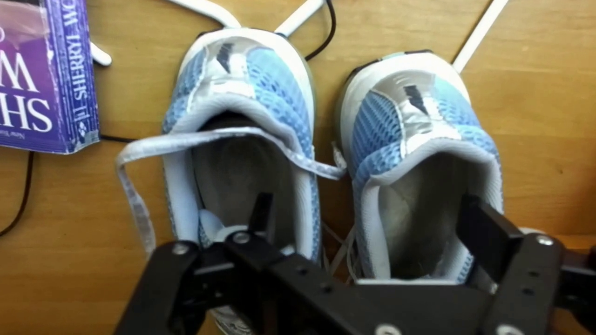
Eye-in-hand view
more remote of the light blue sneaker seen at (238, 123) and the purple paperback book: purple paperback book
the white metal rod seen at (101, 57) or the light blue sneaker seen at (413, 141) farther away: white metal rod
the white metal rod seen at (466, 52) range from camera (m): 0.22
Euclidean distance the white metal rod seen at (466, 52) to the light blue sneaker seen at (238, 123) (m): 0.17
